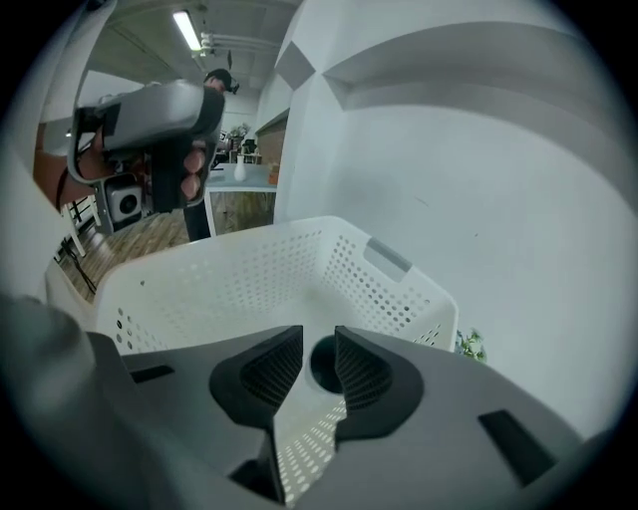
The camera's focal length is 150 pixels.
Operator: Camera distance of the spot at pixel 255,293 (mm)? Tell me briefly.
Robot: Maybe 244 millimeters.
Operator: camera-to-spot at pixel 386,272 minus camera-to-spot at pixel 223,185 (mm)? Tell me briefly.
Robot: Something like -848 millimeters.
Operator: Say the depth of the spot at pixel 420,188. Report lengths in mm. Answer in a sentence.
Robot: It's about 374 millimeters away.
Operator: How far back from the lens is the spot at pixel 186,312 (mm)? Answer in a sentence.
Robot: I'd say 165 millimeters.
